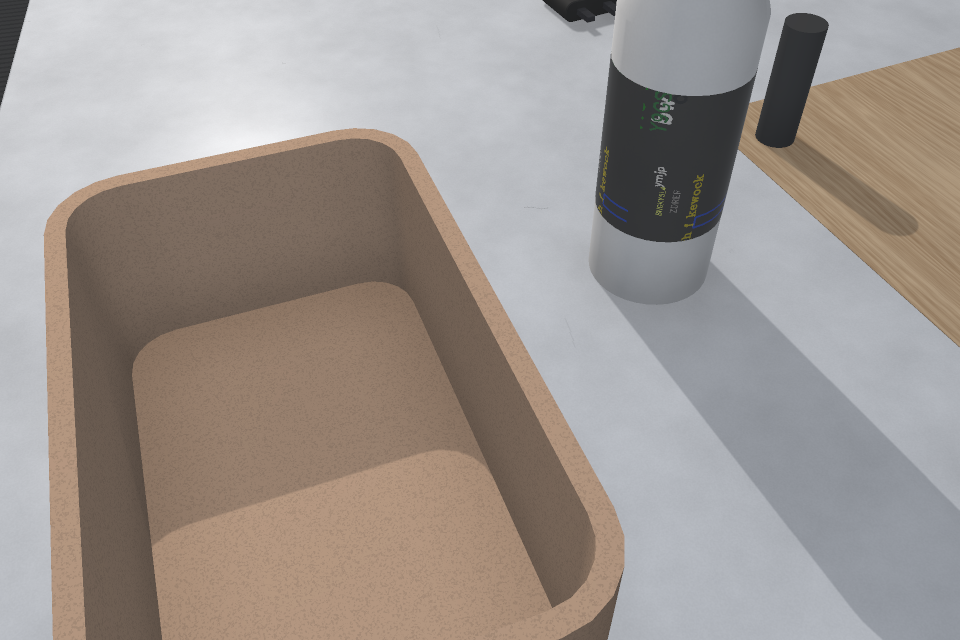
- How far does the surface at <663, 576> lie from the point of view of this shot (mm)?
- 317 millimetres
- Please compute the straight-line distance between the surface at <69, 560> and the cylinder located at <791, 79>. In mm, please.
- 425 millimetres
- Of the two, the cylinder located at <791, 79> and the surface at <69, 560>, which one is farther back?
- the cylinder located at <791, 79>
